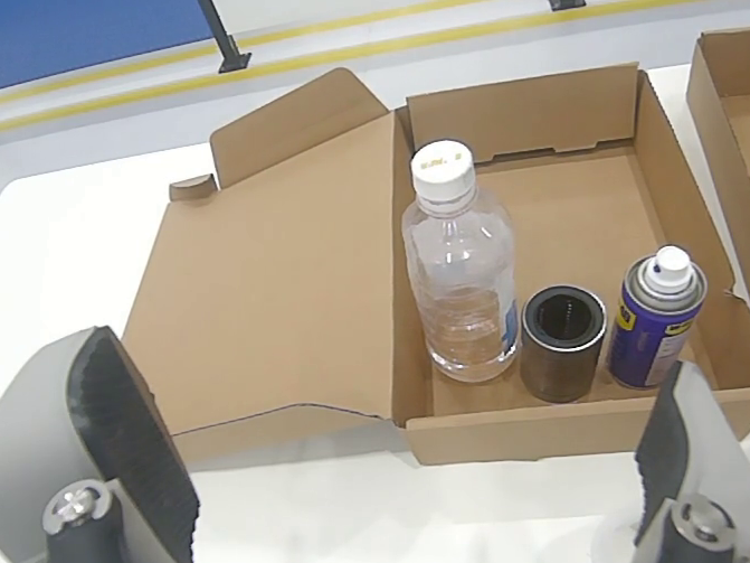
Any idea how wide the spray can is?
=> 3.9 cm.
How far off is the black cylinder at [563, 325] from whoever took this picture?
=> 33.6 cm.
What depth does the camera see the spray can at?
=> 28.7 cm.
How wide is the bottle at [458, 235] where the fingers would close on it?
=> 6.1 cm.
